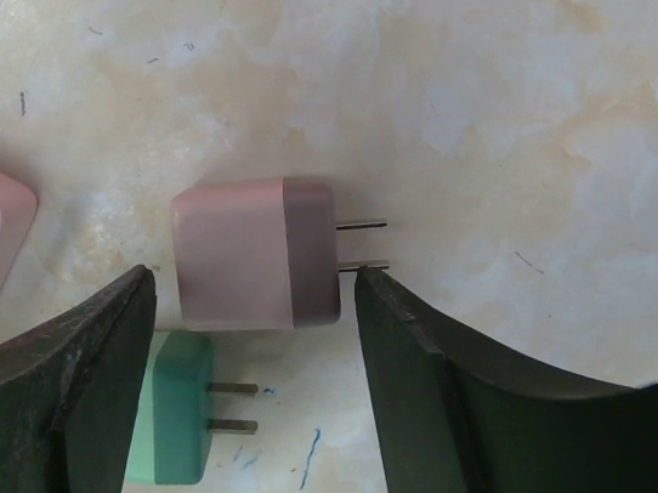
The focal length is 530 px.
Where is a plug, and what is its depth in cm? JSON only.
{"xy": [259, 268], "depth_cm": 14.5}
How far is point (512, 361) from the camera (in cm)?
8.3
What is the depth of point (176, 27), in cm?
16.0
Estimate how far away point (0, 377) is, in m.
0.073
